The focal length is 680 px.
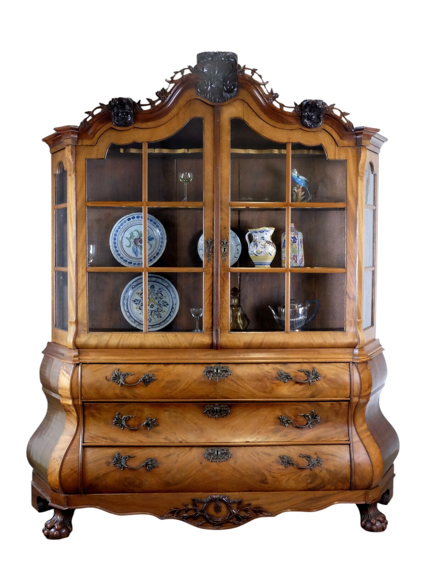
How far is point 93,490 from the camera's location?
3.23m

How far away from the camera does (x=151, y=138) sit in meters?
3.27

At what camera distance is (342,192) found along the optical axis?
3.35 meters

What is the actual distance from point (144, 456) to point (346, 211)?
5.01ft

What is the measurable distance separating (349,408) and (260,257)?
2.81 ft

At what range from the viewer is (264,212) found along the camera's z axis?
341cm

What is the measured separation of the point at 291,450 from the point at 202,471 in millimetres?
435

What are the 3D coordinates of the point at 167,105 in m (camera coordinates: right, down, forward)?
(-0.26, -0.85, 3.24)

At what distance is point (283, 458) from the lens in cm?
324

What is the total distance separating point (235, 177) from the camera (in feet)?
11.2

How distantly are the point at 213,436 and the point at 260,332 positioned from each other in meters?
0.54

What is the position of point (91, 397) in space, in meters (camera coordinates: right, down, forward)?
(-0.62, 0.54, 3.22)

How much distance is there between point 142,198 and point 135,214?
107mm

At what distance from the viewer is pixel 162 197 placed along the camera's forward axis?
3.34 metres

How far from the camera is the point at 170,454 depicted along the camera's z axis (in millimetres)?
3225

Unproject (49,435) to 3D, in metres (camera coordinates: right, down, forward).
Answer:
(-0.86, 0.75, 3.38)

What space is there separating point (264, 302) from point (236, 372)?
42 cm

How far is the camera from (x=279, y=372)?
323 cm
